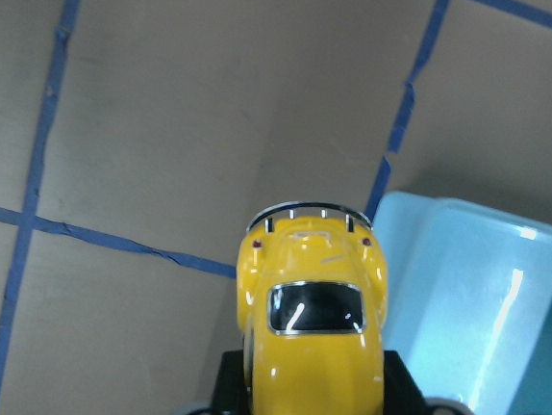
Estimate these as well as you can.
**Question:** Estimate the distance from the camera to point x=444, y=258. I need it in cm.
**Answer:** 34.0 centimeters

**Question:** What depth would a depth sensor at the camera report for point x=4, y=262? I need it in cm.
**Answer:** 32.3 centimeters

**Question:** What is the distance between the camera and point x=494, y=332? I need it in cm.
**Answer:** 35.4 centimeters

**Question:** Quick one: depth of point x=436, y=378? I need it in cm.
**Answer:** 35.8 centimeters

